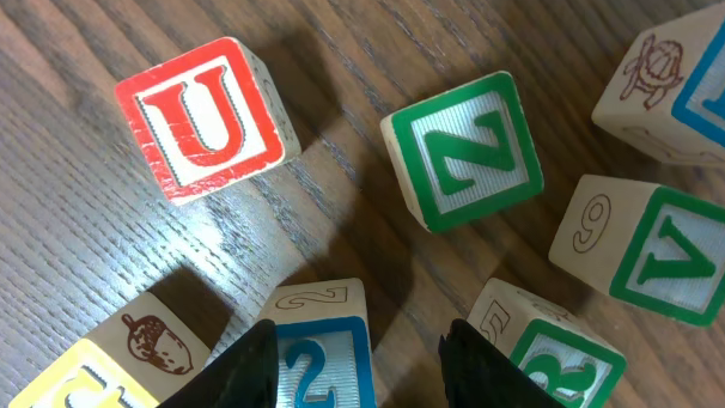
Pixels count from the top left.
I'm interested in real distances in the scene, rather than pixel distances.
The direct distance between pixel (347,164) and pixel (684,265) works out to 0.09 metres.
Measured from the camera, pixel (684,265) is 0.10 metres away.
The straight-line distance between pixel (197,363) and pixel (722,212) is 0.15 metres.
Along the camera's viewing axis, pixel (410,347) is 0.13 metres out.
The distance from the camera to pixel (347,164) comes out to 0.12 metres.
